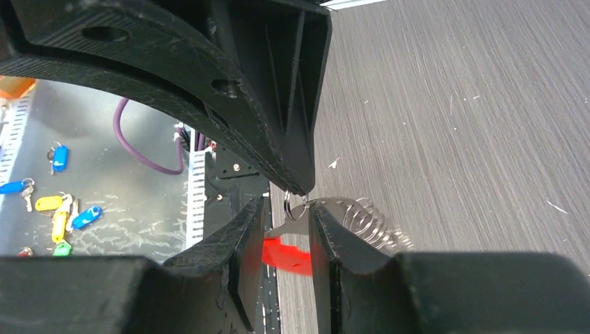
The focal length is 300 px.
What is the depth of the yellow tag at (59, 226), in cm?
46.5
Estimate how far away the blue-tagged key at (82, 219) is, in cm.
44.6
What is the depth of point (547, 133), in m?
0.42
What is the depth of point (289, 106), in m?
0.12
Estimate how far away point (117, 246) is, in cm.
44.7
